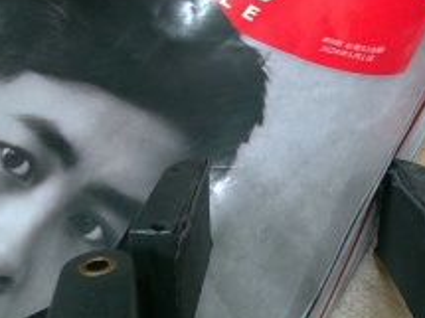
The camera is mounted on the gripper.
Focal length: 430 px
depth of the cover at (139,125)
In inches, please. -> 4.7 in
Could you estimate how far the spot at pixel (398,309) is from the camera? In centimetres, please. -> 10.1 cm
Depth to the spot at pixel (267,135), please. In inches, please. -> 4.5 in
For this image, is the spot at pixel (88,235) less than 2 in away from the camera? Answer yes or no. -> No
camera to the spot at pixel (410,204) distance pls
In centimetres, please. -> 7.8 cm
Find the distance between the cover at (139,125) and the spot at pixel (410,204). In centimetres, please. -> 7.4 cm
